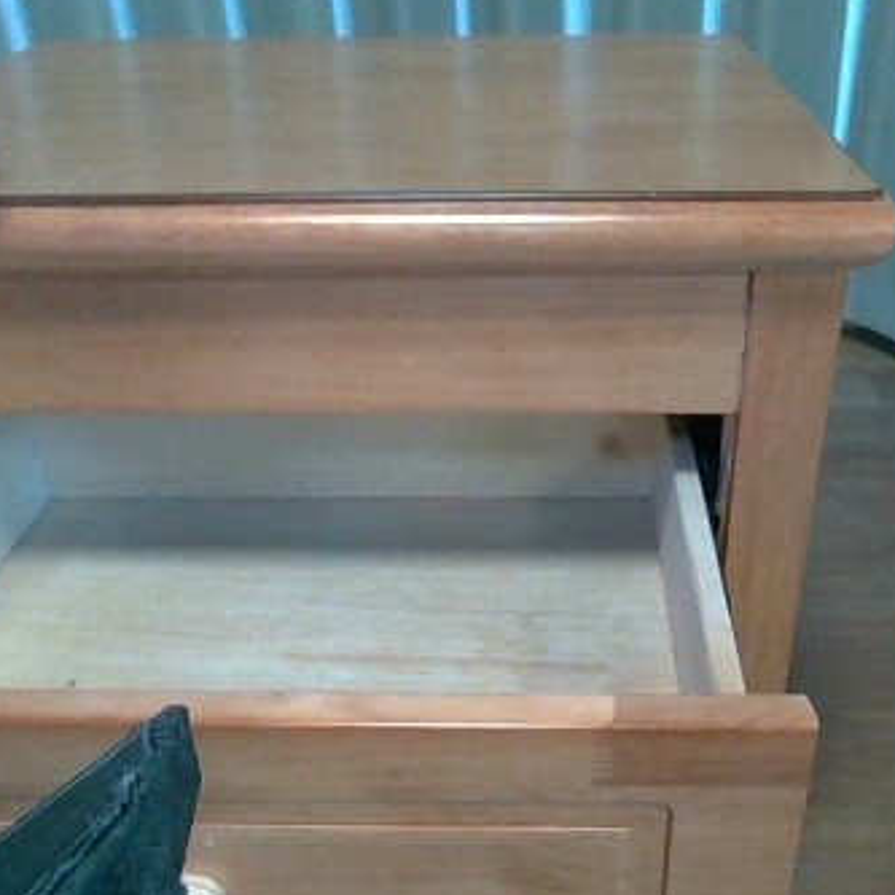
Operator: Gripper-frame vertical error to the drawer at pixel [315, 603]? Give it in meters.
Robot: Down: 0.233 m.
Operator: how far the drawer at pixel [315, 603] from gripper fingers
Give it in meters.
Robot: About 0.428 m.
